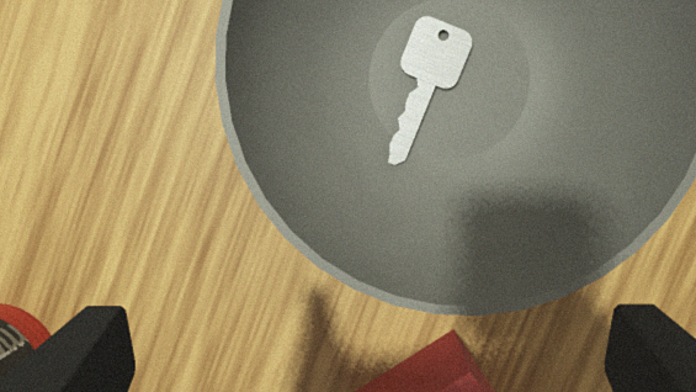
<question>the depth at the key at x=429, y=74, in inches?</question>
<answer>Around 9.7 in</answer>
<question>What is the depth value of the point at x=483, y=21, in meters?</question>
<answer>Around 0.249 m</answer>
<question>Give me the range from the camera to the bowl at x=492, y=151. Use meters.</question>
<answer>Around 0.253 m</answer>
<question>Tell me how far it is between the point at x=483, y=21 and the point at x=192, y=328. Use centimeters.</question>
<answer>Around 16.0 cm</answer>
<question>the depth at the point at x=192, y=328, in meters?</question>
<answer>Around 0.268 m</answer>
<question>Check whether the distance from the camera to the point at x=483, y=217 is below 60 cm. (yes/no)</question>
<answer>Yes</answer>
